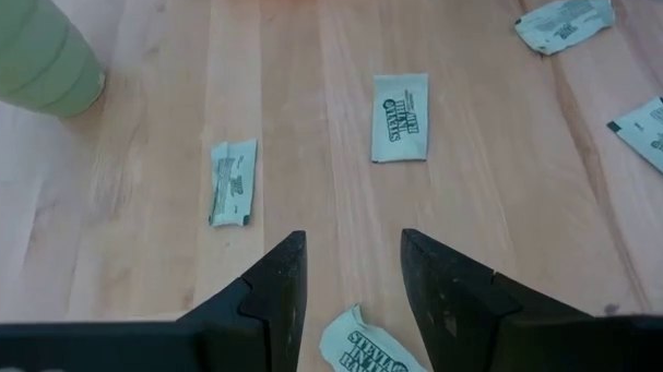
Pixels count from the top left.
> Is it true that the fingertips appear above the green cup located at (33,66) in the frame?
no
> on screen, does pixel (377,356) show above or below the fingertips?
below
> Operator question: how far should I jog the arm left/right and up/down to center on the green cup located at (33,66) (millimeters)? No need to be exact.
207 mm to the left, 47 mm up
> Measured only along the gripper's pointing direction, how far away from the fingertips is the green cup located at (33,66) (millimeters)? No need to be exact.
~156 mm
